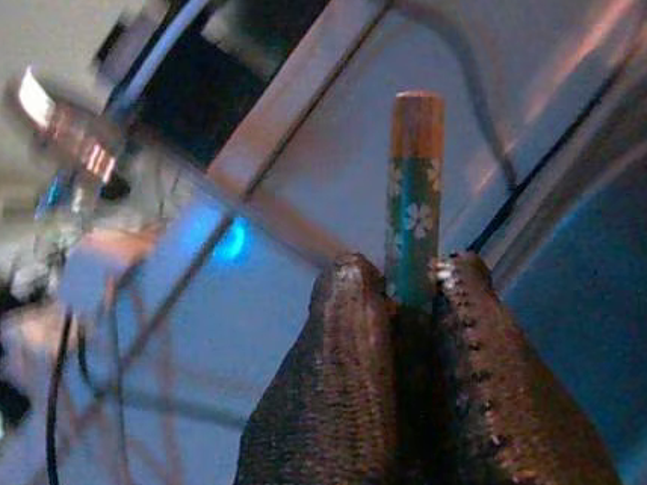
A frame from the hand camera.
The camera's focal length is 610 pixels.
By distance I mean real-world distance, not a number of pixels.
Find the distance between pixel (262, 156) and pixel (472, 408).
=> 0.438 meters
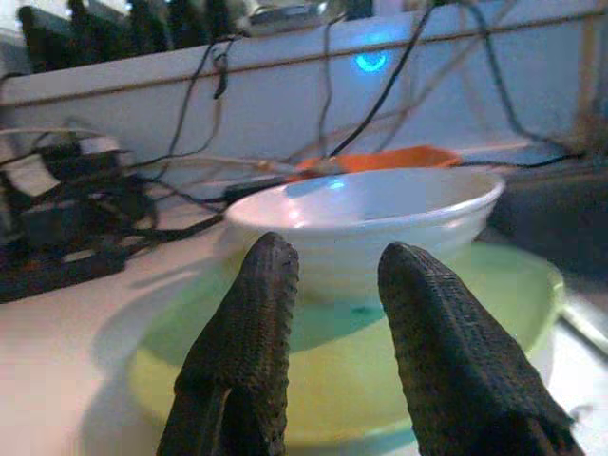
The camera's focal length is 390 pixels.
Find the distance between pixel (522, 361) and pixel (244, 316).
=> 0.047 meters
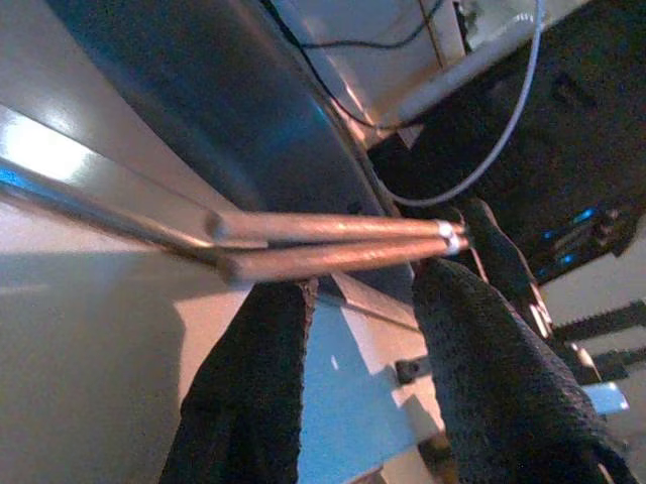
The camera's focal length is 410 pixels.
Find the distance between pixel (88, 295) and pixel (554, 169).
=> 0.571 meters
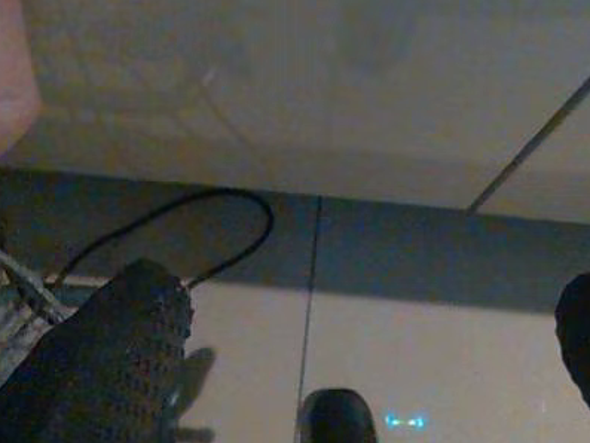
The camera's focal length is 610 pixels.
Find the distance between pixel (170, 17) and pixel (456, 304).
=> 0.445 meters
